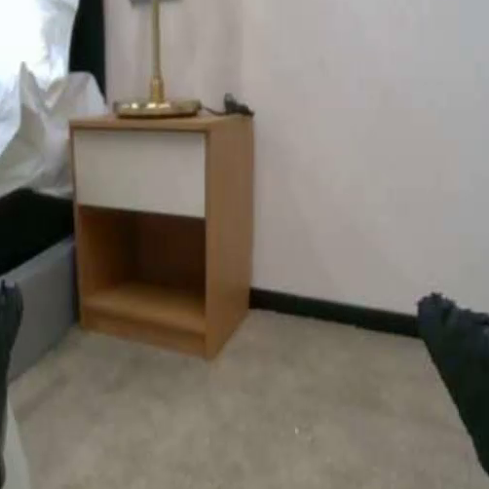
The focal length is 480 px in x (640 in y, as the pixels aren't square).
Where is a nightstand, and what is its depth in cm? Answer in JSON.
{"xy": [164, 187], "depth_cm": 113.7}
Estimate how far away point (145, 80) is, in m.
1.471
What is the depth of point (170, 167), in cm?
111.7
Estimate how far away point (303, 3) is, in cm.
123.3
